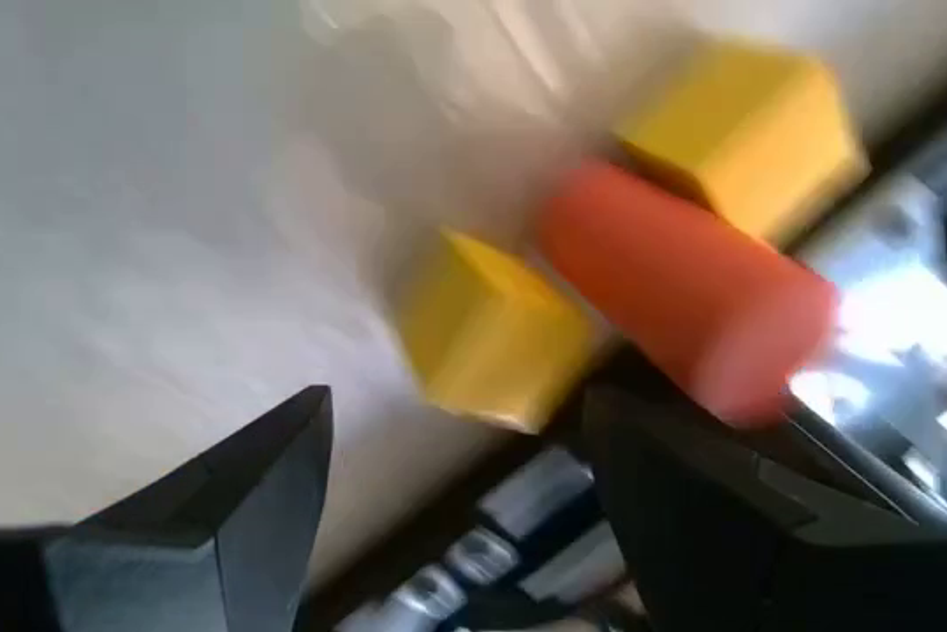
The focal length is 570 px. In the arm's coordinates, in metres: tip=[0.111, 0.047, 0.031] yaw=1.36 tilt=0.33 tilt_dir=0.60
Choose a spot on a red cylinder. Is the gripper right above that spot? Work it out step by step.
Red cylinder: at (685, 289)
Spot straight below the gripper: (423, 335)
Error right in the picture ≈ 0.043 m
Error up in the picture ≈ 0.022 m
Picture right, in the arm's axes = (cos(yaw), sin(yaw)) = (cos(1.36), sin(1.36)) = (0.209, 0.978)
Picture up, in the arm's axes = (-sin(yaw), cos(yaw)) = (-0.978, 0.209)
Move = error right × picture right + error up × picture up = 0.043 × (0.209, 0.978) + 0.022 × (-0.978, 0.209) = (-0.013, 0.047) m
New position = tip + move = (0.111, 0.047) + (-0.013, 0.047) = (0.098, 0.094) m
Length of the move = √((-0.013)² + 0.047²) = 0.049 m
Lined up (within 0.02 m)? 0.049 ≥ 0.02, so no
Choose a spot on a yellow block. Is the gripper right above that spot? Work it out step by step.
Yellow block: at (491, 335)
Spot straight below the gripper: (423, 335)
Error right in the picture ≈ 0.012 m
Error up in the picture ≈ 0.006 m
Picture right, in the arm's axes = (cos(yaw), sin(yaw)) = (cos(1.36), sin(1.36)) = (0.209, 0.978)
Picture up, in the arm's axes = (-sin(yaw), cos(yaw)) = (-0.978, 0.209)
Move = error right × picture right + error up × picture up = 0.012 × (0.209, 0.978) + 0.006 × (-0.978, 0.209) = (-0.003, 0.013) m
New position = tip + move = (0.111, 0.047) + (-0.003, 0.013) = (0.108, 0.060) m
Length of the move = √((-0.003)² + 0.013²) = 0.013 m
Lined up (within 0.02 m)? 0.013 < 0.02, so yes
